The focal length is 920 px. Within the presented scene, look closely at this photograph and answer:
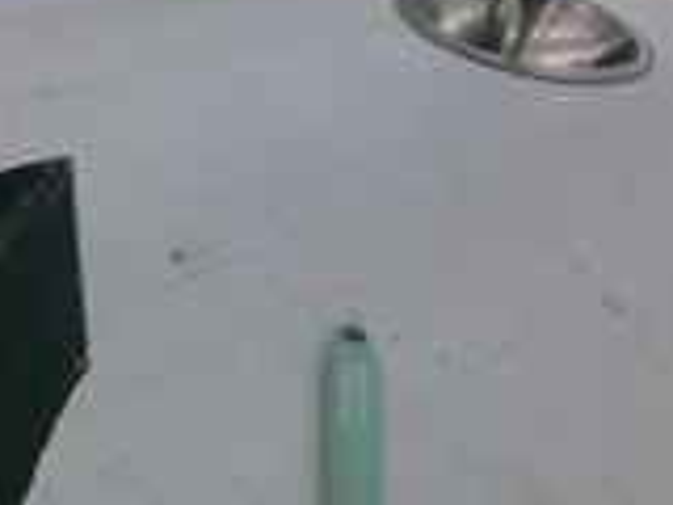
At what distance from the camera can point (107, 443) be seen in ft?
0.753

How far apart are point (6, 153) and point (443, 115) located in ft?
0.620

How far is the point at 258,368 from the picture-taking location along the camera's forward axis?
260 millimetres

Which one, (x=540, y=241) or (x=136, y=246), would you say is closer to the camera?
(x=136, y=246)

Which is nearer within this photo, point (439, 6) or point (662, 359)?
point (662, 359)

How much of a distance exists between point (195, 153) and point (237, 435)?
139 millimetres

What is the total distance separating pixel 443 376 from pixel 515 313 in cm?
4.4

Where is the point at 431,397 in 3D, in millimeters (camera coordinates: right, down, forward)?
(26, 40, 262)

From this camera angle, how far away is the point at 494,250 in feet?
1.075

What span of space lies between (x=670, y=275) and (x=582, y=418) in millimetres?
93

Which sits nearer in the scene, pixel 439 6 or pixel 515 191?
pixel 515 191

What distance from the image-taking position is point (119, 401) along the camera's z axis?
0.241 meters

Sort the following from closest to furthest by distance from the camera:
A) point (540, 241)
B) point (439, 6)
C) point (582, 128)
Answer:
point (540, 241) → point (582, 128) → point (439, 6)

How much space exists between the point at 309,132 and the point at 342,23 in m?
0.128

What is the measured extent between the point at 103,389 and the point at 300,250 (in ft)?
0.292

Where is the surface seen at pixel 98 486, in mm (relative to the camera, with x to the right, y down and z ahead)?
(-56, 54, 218)

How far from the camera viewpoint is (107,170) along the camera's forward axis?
0.326 m

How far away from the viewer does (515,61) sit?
0.464 m

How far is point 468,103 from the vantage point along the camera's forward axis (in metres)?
0.424

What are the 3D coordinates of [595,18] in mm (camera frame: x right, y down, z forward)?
(152, -138, 530)

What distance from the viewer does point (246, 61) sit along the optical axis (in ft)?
1.378

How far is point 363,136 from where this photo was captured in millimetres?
381

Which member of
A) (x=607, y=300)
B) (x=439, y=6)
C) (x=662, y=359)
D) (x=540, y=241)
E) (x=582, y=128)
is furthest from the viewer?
(x=439, y=6)
